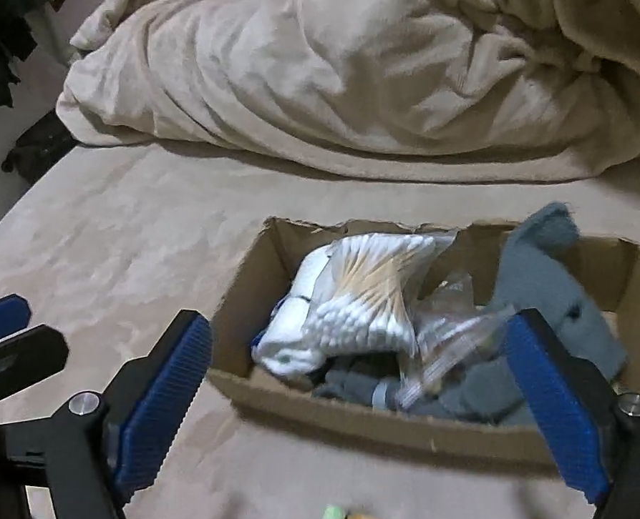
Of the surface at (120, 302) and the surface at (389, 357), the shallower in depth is the surface at (389, 357).
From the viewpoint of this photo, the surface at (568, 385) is 81 mm away.
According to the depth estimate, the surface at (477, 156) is 381 mm from the camera.
